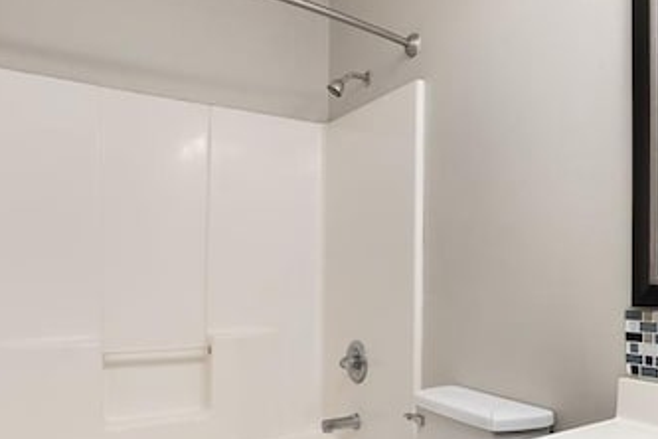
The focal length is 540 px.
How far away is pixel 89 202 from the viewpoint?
2.31m

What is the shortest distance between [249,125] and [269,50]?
0.39 m

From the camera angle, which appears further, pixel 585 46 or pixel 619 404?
pixel 585 46

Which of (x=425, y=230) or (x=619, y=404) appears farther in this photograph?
(x=425, y=230)

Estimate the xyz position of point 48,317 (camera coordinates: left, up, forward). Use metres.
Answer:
(1.00, -0.38, 2.20)

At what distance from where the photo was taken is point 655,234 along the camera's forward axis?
1.09 m

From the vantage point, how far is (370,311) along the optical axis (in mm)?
2203

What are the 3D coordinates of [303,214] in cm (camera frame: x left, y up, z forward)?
(10, 1, 266)

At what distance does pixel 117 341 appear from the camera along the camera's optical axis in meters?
2.29

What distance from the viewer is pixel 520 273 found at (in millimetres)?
1459

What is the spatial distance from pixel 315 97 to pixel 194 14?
0.60 meters

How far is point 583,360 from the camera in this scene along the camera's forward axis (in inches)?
48.6

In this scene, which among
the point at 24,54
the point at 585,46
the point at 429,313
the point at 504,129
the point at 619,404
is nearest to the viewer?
the point at 619,404

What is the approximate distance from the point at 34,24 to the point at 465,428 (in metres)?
2.15

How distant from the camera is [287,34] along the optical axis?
9.03ft

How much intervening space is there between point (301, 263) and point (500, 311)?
1275 millimetres

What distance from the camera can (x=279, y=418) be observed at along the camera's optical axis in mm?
2465

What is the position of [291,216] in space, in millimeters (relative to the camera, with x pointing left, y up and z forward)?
(149, 1, 2632)

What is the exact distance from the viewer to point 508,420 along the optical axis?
1.26 m

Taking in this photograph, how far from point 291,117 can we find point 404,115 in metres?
0.82

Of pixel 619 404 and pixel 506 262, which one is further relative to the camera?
pixel 506 262

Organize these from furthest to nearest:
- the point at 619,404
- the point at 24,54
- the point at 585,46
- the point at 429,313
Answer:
1. the point at 24,54
2. the point at 429,313
3. the point at 585,46
4. the point at 619,404

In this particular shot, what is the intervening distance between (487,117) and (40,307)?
5.72ft
